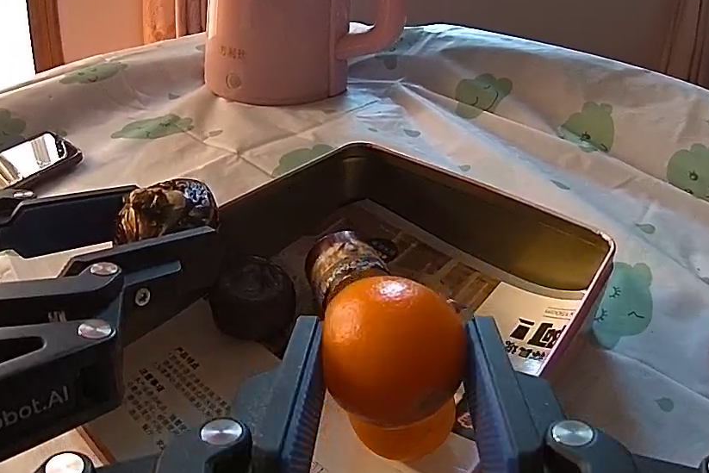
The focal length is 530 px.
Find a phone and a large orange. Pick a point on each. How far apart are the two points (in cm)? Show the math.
Phone: at (41, 158), depth: about 32.5 cm
Large orange: at (391, 337), depth: about 10.4 cm
Difference across the image: about 26.0 cm
Depth difference = 32.5 - 10.4 = 22.1 cm
Straight-line distance = sqrt(difference across the image^2 + depth difference^2) = sqrt(26.0^2 + 22.1^2) = 34.1 cm
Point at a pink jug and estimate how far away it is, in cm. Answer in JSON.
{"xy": [281, 41], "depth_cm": 42.8}
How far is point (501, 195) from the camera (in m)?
0.24
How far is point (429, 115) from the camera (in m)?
0.42
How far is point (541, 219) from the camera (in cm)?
23.7
